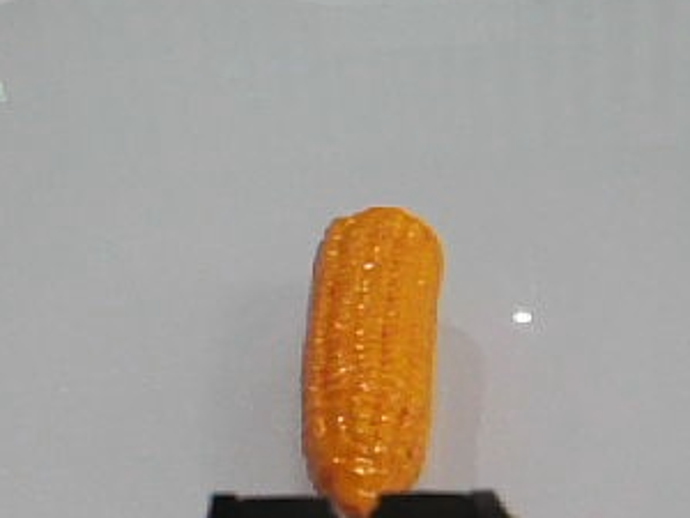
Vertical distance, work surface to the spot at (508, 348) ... 0 mm.
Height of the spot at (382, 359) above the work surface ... 38 mm.
